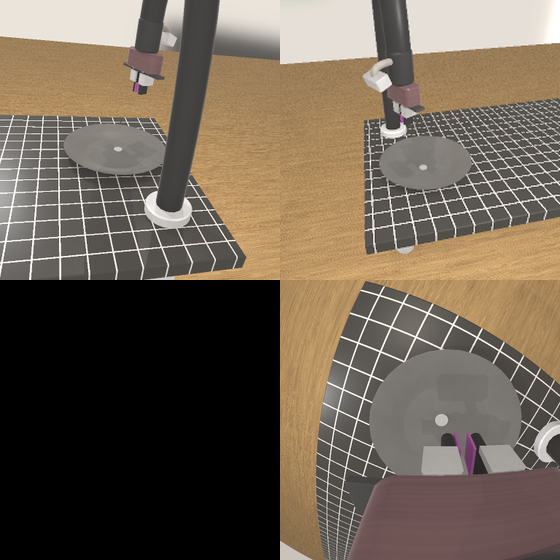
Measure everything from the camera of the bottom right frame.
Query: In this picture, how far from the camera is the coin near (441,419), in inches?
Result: 10.8 inches
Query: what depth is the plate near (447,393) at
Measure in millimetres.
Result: 260 millimetres
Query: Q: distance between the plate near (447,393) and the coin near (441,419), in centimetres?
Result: 4.3 centimetres
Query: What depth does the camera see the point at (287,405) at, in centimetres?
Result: 98.3 centimetres
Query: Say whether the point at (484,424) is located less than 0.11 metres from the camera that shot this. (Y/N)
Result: N
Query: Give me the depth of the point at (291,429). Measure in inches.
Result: 41.5 inches
